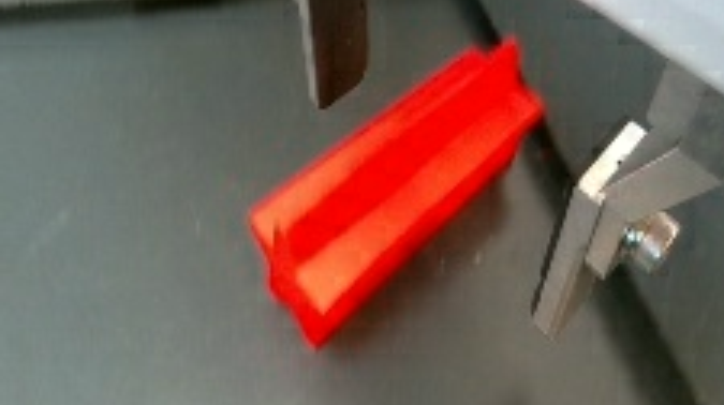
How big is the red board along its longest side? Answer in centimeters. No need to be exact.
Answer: Around 10 cm
